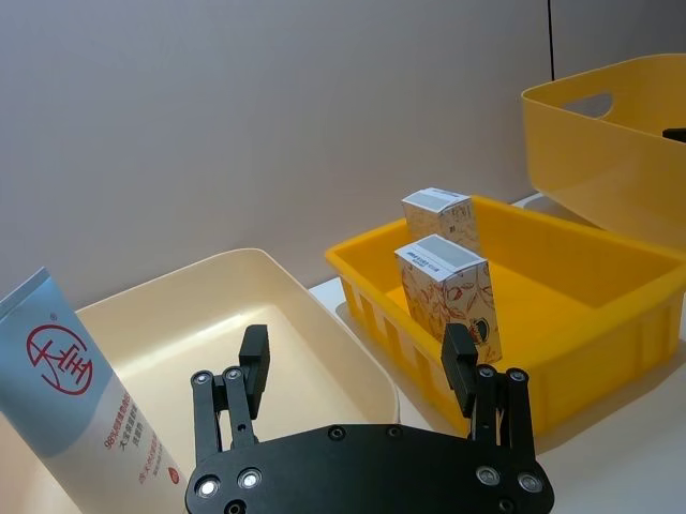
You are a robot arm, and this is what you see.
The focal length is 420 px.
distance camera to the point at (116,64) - 0.376 m
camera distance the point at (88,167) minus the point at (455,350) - 0.226 m
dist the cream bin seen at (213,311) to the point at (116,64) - 0.257 m
